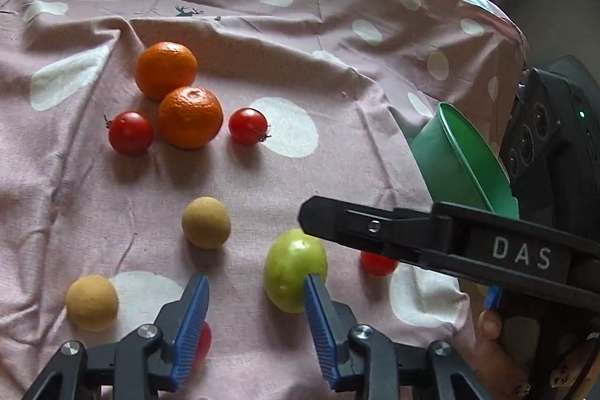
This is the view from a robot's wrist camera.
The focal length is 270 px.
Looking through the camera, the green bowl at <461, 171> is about 7.1 inches away.
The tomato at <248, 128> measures 1.1 inches across.
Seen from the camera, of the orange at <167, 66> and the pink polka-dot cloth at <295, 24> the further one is the pink polka-dot cloth.
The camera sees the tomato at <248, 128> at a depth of 7.2 inches.
